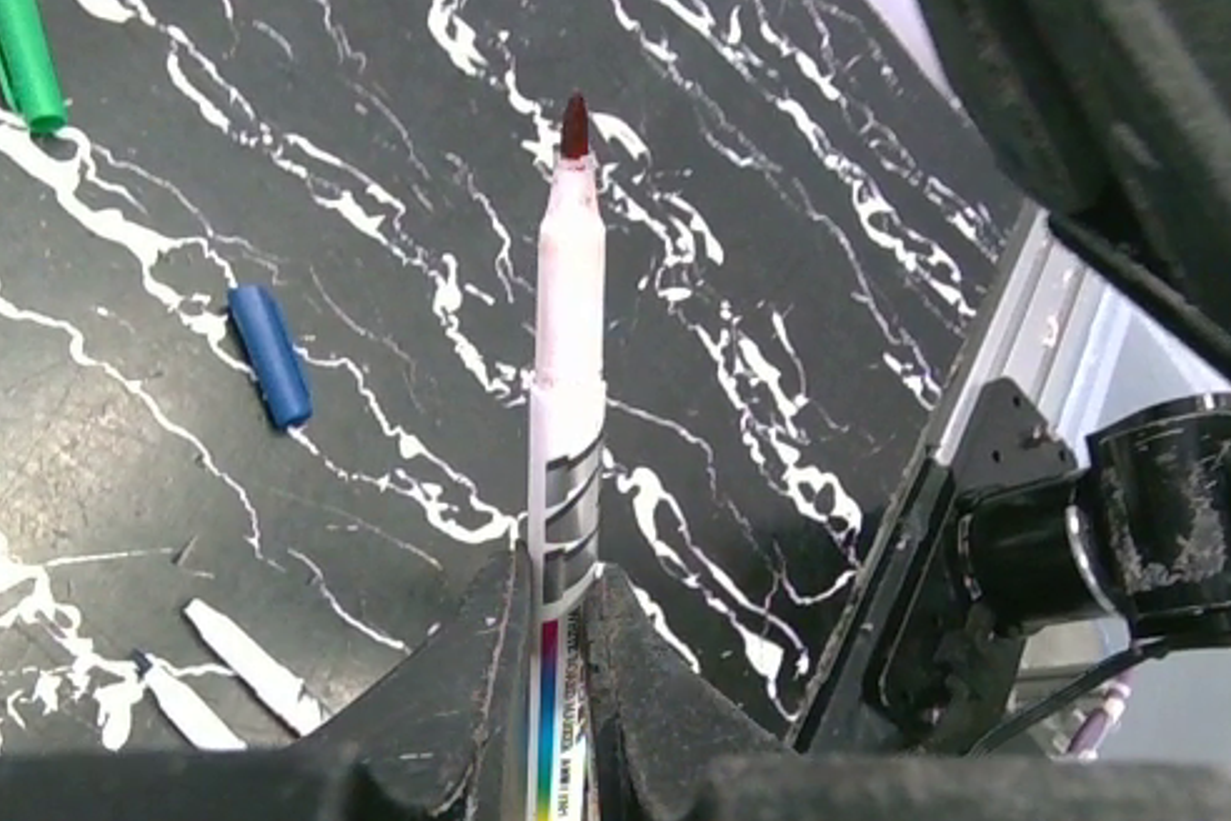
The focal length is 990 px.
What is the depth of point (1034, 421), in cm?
48.9
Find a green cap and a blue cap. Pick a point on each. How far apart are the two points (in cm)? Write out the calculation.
Green cap: at (26, 53), depth: about 26.7 cm
Blue cap: at (271, 354), depth: about 28.3 cm
Difference in the image plane: about 10.3 cm
Depth difference = 28.3 - 26.7 = 1.6 cm
Distance = sqrt(difference in the image plane^2 + depth difference^2) = sqrt(10.3^2 + 1.6^2) = 10.4 cm
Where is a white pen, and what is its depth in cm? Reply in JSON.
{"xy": [571, 396], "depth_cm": 12.5}
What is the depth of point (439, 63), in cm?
35.5
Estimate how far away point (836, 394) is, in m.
0.424
